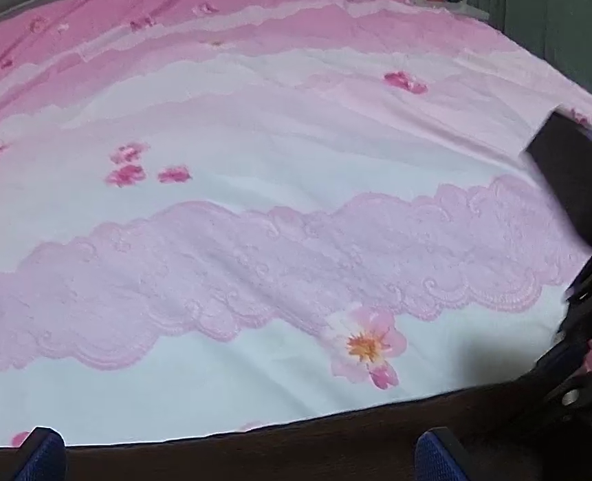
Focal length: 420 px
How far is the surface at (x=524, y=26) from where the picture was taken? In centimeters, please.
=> approximately 141.8 centimeters
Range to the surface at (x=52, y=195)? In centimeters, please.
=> approximately 37.6 centimeters
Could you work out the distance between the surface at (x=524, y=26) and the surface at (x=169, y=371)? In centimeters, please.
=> approximately 186.8 centimeters
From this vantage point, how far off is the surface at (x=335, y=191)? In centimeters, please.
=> approximately 36.0 centimeters
